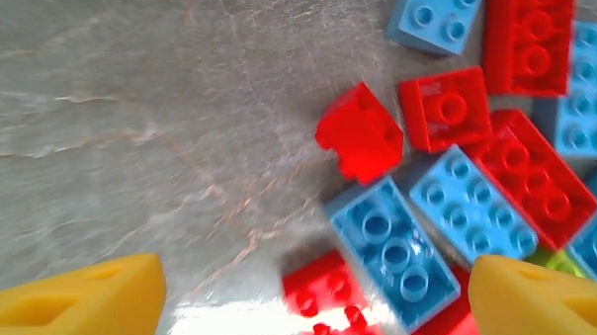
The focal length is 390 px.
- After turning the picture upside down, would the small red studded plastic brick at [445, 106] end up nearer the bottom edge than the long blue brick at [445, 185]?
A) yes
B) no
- A)
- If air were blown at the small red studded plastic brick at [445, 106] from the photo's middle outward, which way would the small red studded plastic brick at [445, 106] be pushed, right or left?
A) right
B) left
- A)
